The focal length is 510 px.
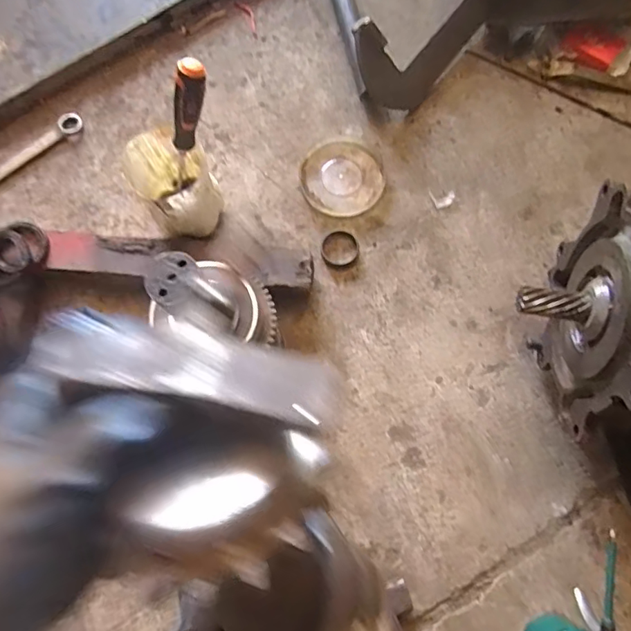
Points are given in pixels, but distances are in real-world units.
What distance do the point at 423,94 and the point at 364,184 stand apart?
160 millimetres

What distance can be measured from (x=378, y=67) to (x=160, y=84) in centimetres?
31.8

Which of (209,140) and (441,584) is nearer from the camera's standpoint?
(441,584)

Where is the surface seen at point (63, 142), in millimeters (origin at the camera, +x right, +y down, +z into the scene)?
(-366, -252, 737)

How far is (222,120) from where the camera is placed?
722 mm

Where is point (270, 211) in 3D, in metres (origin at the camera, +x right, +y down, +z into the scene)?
(-0.062, -0.142, 0.691)

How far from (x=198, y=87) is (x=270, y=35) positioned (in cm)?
31.7

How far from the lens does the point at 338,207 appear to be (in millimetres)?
688

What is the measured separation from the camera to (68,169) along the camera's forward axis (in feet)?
2.405

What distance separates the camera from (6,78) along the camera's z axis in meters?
0.745

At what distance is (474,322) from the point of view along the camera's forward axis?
0.639 meters

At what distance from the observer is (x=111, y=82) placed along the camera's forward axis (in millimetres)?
746

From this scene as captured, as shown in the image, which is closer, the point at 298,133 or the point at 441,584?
the point at 441,584

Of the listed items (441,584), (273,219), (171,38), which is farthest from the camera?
(171,38)

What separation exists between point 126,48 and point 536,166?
61.5 centimetres

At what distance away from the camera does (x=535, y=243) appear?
2.180 ft

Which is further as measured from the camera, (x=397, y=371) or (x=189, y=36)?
(x=189, y=36)

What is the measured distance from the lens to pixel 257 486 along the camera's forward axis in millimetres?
187

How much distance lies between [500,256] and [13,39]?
0.763 meters

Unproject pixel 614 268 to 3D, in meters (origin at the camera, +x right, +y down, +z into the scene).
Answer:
(0.272, -0.043, 0.463)

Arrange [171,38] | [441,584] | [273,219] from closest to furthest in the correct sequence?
[441,584] → [273,219] → [171,38]

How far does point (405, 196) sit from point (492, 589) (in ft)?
1.592

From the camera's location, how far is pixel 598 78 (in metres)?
0.717
